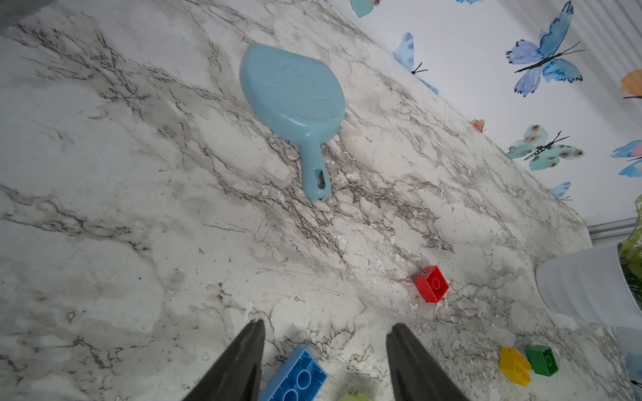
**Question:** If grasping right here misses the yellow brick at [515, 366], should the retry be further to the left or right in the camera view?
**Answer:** right

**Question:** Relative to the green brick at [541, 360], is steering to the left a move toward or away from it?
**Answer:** away from

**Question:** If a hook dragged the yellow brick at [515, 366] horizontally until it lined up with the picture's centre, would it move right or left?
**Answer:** left

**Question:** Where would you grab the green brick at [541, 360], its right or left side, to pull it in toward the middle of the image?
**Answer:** left

